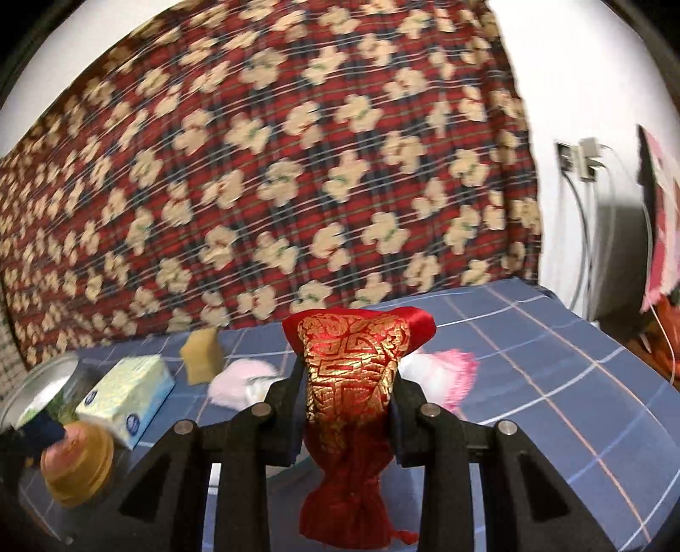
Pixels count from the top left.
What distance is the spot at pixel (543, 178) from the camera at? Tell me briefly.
The depth is 16.3 in.

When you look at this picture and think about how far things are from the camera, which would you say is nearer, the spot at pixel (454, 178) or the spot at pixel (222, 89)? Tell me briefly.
The spot at pixel (222, 89), by the look of it.

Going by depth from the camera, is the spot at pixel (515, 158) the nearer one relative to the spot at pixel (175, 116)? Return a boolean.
false

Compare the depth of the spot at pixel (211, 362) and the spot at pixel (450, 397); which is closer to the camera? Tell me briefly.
The spot at pixel (450, 397), I think.

